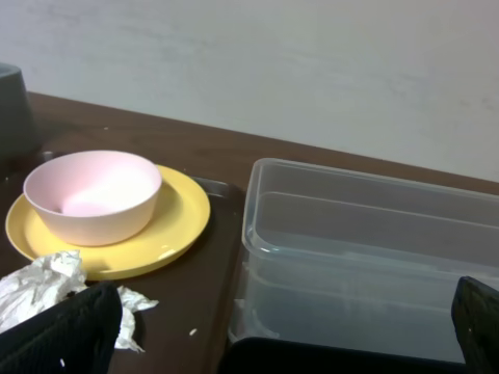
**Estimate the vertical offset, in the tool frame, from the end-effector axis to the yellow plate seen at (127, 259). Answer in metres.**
0.117 metres down

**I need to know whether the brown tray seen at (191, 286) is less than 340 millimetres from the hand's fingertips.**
yep

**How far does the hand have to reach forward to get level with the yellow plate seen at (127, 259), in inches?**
7.0 inches

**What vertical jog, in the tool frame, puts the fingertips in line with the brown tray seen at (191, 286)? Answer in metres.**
0.133 metres down

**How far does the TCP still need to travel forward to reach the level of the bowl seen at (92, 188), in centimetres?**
26.0 centimetres

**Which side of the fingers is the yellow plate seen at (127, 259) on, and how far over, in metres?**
0.140 metres left

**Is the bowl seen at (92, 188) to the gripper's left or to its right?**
left

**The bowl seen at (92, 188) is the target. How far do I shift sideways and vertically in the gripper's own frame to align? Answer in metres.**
0.208 metres left / 0.084 metres down

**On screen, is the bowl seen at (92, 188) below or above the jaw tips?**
above

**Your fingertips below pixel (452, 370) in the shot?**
nope

